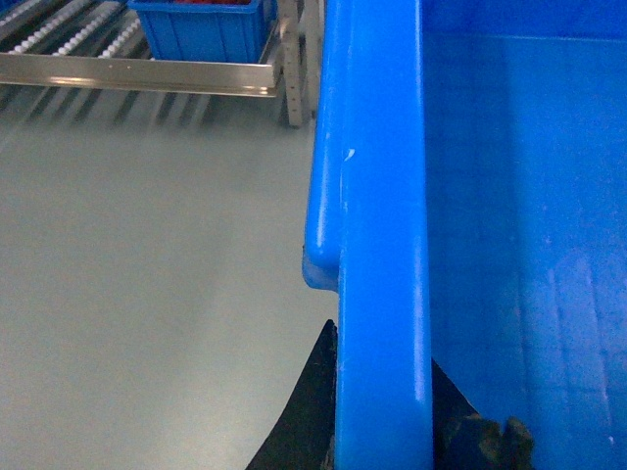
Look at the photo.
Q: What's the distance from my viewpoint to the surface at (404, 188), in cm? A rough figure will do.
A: Approx. 7 cm.
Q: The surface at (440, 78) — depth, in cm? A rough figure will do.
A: Approx. 26 cm.
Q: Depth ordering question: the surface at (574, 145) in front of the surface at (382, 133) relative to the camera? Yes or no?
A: No.
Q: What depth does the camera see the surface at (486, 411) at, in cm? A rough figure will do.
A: Approx. 21 cm.
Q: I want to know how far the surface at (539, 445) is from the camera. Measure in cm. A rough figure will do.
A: Approx. 20 cm.
